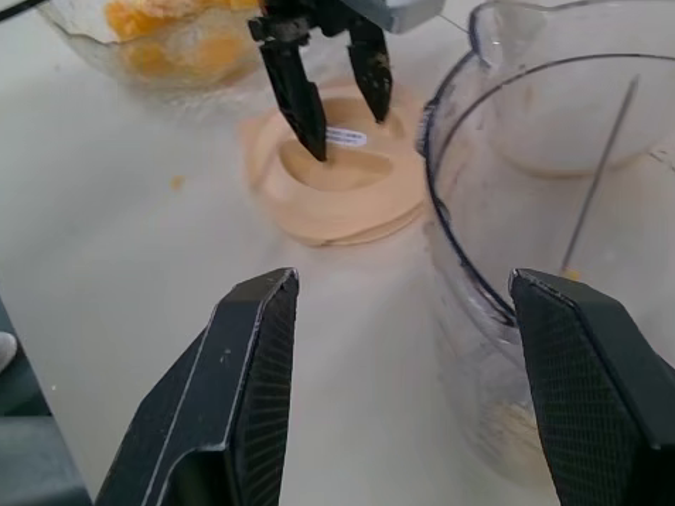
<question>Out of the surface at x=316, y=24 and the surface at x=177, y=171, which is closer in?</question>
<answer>The surface at x=316, y=24</answer>
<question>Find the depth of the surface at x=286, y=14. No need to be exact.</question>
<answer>28 cm</answer>
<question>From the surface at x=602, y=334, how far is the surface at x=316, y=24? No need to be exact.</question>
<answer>26 cm</answer>
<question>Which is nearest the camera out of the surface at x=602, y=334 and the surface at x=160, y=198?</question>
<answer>The surface at x=602, y=334</answer>
